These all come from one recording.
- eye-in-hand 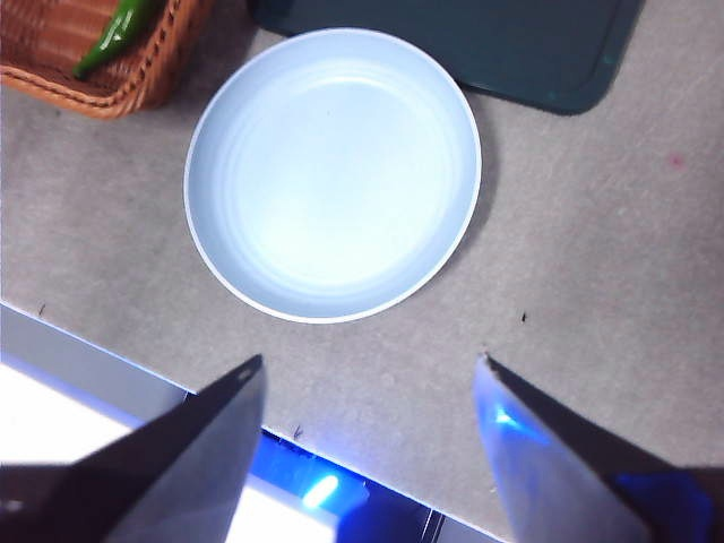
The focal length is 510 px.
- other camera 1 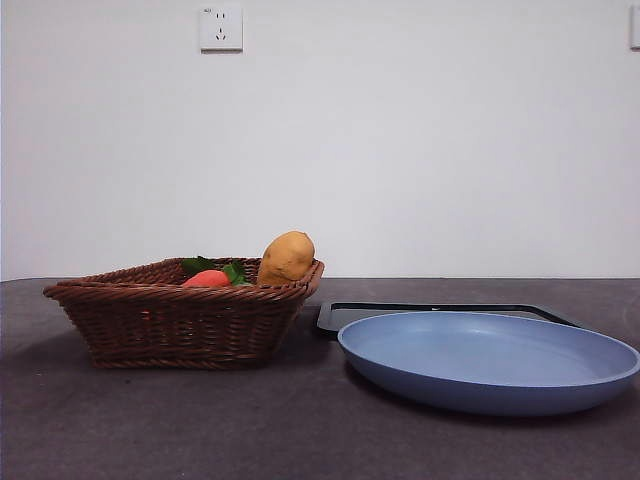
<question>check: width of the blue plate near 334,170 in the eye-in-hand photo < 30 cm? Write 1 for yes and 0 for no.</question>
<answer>1</answer>
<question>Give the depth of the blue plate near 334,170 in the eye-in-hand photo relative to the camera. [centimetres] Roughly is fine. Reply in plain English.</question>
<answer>Somewhere near 36 cm.</answer>
